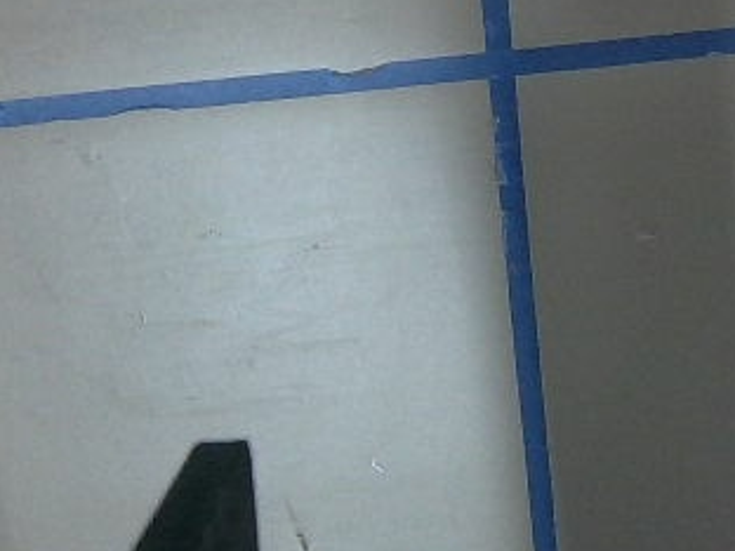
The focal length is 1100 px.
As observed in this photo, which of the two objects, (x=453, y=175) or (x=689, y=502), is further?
(x=689, y=502)

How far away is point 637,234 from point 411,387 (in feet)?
0.36

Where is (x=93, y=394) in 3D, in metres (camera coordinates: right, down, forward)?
(-0.110, 0.047, 0.468)

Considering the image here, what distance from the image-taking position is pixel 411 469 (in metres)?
0.47

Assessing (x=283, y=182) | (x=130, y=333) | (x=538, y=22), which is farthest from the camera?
(x=130, y=333)

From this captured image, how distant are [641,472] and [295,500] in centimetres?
14.5

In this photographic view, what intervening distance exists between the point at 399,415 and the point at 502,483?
2.09 inches

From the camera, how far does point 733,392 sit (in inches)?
17.35

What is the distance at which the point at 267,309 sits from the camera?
0.45 metres

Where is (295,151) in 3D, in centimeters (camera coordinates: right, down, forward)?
(-2.7, -4.7, 42.3)

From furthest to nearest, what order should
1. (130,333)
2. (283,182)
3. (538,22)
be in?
(130,333), (283,182), (538,22)

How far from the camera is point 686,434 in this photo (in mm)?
449

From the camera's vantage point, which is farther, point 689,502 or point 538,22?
point 689,502

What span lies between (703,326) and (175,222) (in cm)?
21.2

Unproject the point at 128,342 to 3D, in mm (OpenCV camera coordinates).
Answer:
(-94, 26, 458)

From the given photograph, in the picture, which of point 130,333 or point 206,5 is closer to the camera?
point 206,5

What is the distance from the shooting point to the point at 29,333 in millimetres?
461

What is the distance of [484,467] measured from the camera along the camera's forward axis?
0.46 m

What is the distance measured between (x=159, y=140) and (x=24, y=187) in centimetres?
5.6

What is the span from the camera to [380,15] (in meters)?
0.40

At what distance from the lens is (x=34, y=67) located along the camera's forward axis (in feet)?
1.38

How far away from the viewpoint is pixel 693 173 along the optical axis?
41.0 cm

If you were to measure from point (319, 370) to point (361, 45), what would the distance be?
0.13 metres
